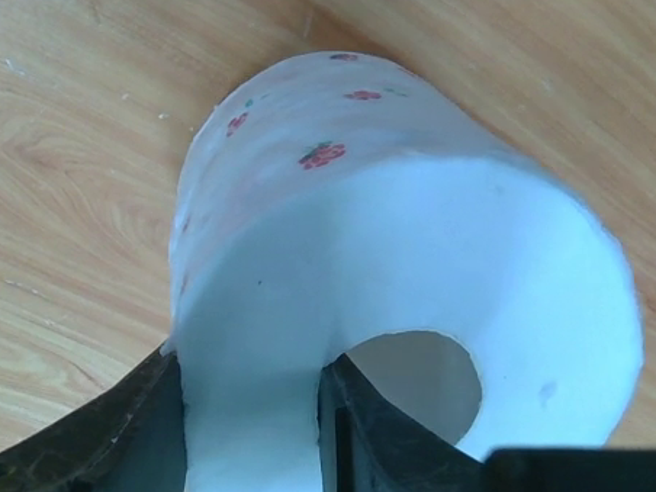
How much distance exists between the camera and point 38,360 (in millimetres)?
263

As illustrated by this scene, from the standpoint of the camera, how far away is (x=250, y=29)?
0.22m

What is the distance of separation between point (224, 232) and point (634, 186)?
9.26 inches

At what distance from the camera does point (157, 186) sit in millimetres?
239

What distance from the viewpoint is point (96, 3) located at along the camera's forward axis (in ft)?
0.68

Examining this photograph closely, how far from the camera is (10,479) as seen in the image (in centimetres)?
6.3

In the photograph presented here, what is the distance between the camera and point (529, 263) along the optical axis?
12.0 cm

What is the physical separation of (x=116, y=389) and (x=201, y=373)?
0.02 m

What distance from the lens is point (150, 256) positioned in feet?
0.82

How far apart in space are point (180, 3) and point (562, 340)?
6.44 inches

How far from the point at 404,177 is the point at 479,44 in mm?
153

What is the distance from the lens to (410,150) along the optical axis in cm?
11.3

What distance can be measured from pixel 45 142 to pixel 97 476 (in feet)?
0.60

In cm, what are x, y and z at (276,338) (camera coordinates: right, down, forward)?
(-1.0, 1.8, 11.9)

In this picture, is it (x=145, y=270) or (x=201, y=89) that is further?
(x=145, y=270)

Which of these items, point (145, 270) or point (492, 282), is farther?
point (145, 270)

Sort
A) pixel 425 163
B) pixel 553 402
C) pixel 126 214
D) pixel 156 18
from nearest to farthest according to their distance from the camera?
pixel 425 163
pixel 553 402
pixel 156 18
pixel 126 214

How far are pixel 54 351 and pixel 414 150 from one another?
8.31 inches

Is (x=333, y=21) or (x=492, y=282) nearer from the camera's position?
(x=492, y=282)

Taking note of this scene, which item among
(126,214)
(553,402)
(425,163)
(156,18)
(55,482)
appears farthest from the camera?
(126,214)

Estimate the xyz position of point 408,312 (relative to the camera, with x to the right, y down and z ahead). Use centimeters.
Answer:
(1.5, 1.3, 12.1)

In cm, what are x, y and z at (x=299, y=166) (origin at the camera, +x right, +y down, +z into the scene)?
(-0.6, -1.5, 12.1)

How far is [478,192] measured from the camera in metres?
0.11
